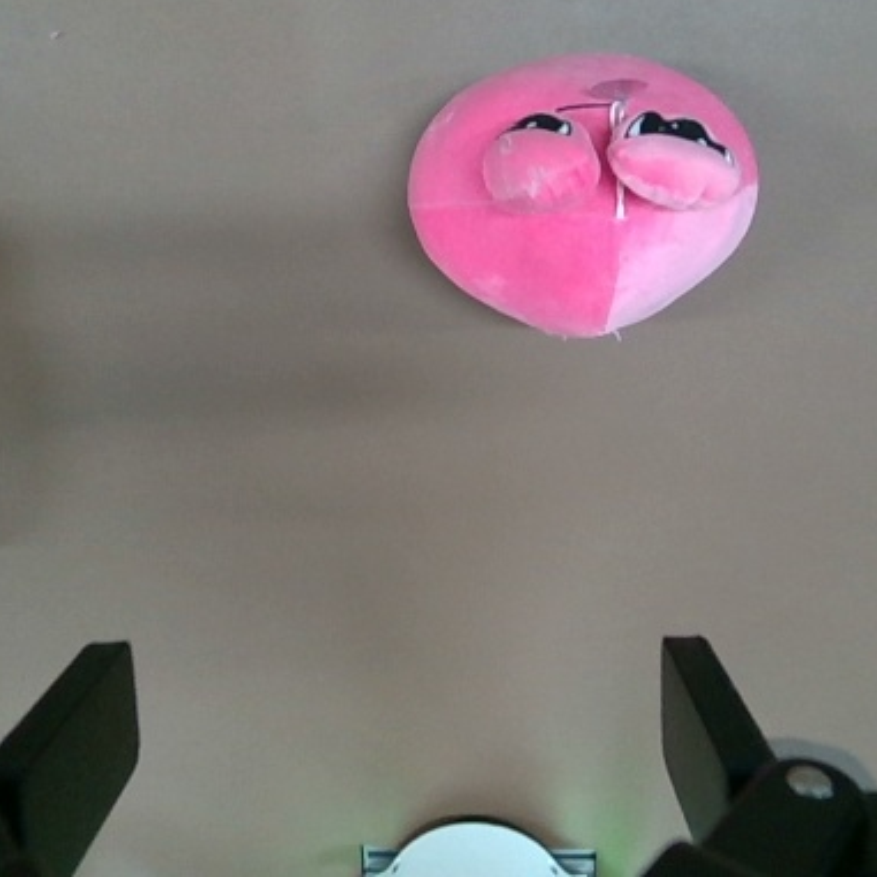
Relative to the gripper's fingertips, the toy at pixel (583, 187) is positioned 6.5 centimeters right, 9.4 centimeters up and 22.4 centimeters forward.
